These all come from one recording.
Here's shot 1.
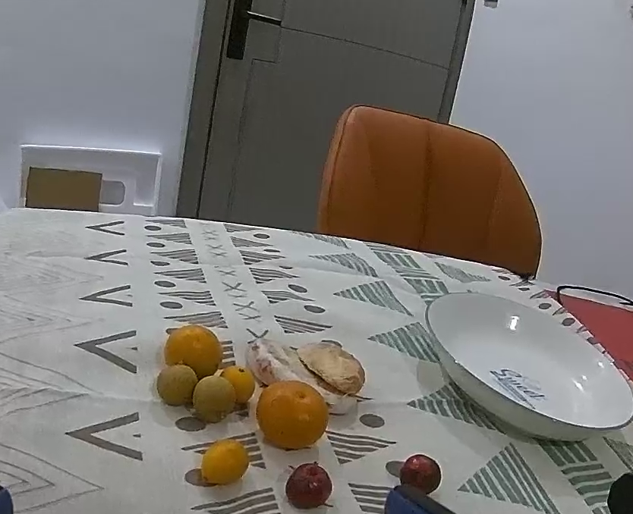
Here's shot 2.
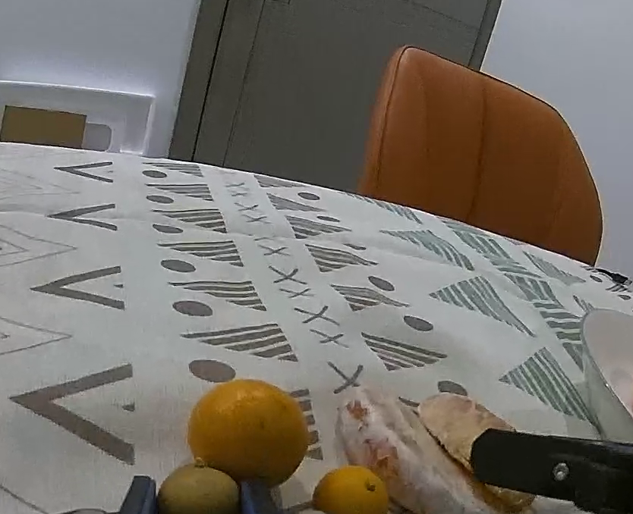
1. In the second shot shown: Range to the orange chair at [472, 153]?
approximately 32.8 in
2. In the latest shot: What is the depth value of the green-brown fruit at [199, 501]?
approximately 5.2 in
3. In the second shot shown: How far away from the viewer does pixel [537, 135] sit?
approximately 34.1 in
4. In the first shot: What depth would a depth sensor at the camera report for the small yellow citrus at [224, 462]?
approximately 11.2 in
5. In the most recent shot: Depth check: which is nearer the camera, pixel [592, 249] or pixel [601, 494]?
pixel [601, 494]
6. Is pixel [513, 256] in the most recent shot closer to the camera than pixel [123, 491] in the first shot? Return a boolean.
false
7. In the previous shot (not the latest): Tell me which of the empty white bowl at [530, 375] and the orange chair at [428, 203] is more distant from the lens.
the orange chair
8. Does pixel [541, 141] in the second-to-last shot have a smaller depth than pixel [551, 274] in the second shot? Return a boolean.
false
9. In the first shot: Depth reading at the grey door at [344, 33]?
approximately 70.9 in
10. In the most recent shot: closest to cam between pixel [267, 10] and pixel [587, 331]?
pixel [587, 331]
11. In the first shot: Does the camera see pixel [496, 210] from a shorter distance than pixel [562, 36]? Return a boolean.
true
